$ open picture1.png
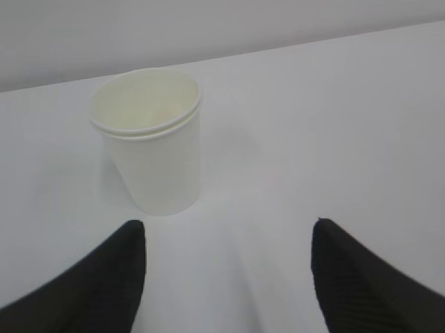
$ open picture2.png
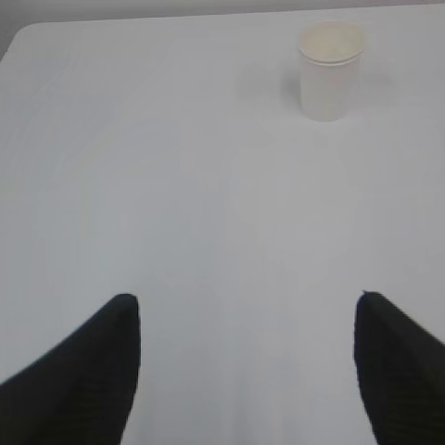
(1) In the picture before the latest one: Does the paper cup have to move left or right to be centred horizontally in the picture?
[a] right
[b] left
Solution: [a]
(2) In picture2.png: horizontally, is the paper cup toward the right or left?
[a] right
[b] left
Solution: [a]
